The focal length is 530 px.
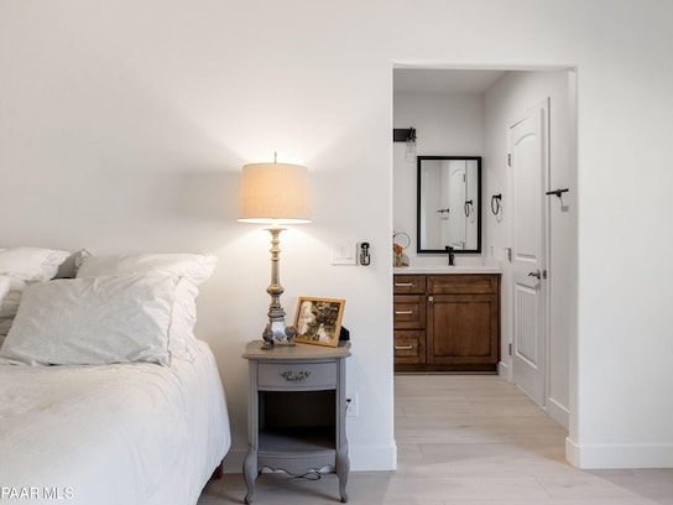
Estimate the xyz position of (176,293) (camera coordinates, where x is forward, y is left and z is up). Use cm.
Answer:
(232, 69, -18)

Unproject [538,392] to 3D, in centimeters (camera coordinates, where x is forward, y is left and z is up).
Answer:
(367, -140, -97)

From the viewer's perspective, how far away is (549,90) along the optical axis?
350 centimetres

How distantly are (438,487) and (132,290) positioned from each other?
5.27 ft

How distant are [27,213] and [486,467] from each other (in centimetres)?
258

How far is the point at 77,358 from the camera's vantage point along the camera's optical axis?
1.97m

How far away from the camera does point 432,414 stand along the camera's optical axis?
350 centimetres

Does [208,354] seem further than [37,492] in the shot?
Yes

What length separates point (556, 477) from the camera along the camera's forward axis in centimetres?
254

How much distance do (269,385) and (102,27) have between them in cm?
190

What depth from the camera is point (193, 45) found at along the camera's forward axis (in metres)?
2.64

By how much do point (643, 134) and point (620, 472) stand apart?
167 cm

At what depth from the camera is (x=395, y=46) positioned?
265 cm

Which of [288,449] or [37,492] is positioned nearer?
[37,492]

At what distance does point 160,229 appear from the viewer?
2.64 m

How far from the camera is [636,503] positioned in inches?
89.5

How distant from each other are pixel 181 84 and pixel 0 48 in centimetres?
89

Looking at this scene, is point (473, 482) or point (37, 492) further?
point (473, 482)

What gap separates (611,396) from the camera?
265cm

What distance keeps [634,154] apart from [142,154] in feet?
7.99

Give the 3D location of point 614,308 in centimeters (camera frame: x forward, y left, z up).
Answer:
(265, -139, -28)
